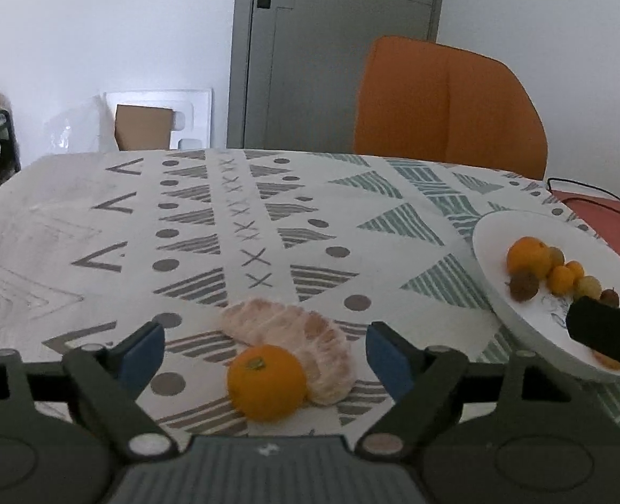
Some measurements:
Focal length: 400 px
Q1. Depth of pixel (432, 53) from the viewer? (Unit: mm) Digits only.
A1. 740

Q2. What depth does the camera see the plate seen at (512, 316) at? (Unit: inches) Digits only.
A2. 9.2

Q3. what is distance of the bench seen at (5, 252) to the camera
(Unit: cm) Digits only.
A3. 25.3

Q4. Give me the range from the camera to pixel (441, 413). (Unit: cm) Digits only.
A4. 7.6

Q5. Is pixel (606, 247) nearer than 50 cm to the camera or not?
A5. yes

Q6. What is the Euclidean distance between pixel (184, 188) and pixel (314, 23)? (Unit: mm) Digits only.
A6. 1393

